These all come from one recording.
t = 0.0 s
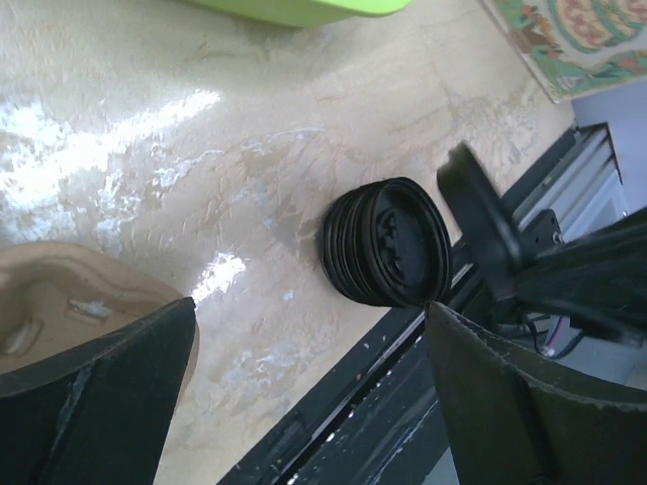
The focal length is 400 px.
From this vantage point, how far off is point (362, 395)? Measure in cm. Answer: 32.4 cm
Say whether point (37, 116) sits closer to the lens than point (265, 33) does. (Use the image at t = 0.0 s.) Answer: yes
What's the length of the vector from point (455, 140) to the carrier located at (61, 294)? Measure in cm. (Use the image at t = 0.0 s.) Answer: 34.2 cm
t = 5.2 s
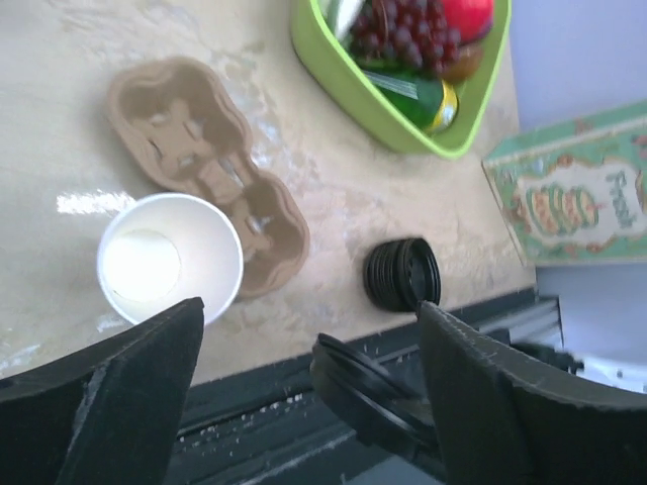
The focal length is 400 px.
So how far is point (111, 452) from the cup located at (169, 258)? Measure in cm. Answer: 27.9 cm
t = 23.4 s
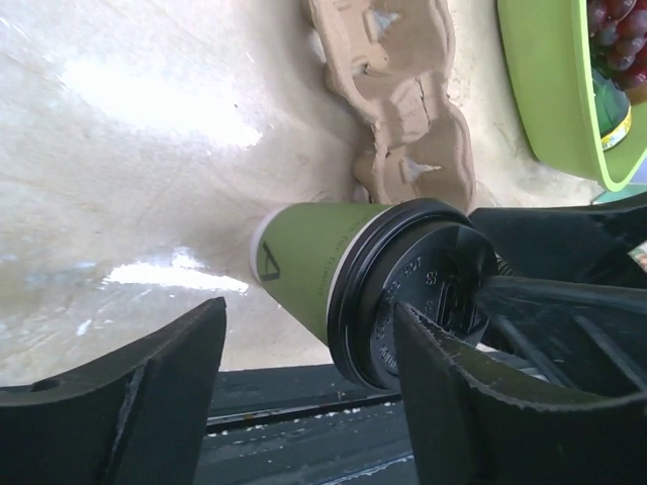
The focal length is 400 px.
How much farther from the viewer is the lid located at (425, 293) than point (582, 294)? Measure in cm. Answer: 3.1 cm
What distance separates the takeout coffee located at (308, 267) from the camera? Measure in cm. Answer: 18.2 cm
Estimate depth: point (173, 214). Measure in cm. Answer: 21.2 cm
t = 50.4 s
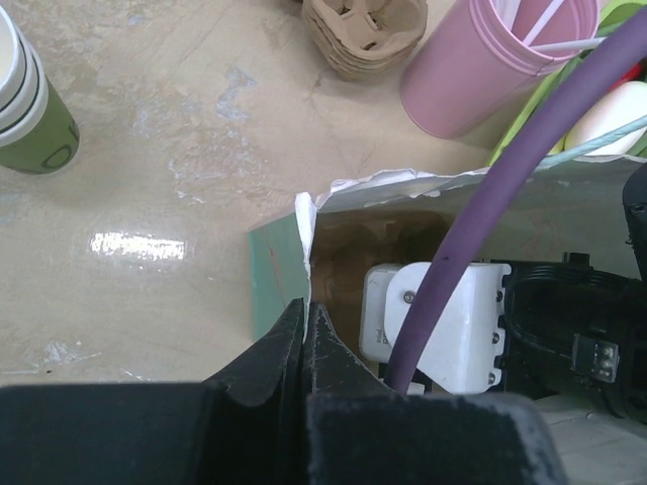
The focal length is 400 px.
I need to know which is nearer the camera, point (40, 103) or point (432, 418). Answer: point (432, 418)
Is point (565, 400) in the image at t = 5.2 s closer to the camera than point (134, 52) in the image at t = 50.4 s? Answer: yes
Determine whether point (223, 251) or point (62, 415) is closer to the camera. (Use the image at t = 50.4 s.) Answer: point (62, 415)
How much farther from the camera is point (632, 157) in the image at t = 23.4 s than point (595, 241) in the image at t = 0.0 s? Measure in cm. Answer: 27.0 cm
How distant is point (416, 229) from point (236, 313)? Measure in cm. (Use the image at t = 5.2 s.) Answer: 28.0 cm
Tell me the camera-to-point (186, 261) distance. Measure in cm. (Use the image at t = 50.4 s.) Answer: 36.2 cm
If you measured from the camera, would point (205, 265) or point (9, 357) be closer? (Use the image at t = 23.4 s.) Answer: point (9, 357)
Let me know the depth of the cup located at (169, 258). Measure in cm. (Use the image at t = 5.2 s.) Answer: 34.7 cm
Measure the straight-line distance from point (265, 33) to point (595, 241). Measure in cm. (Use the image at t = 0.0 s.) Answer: 23.8 cm
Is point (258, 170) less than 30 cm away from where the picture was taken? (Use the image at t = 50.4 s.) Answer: no
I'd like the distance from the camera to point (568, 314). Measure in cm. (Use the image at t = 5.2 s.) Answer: 75.0 cm
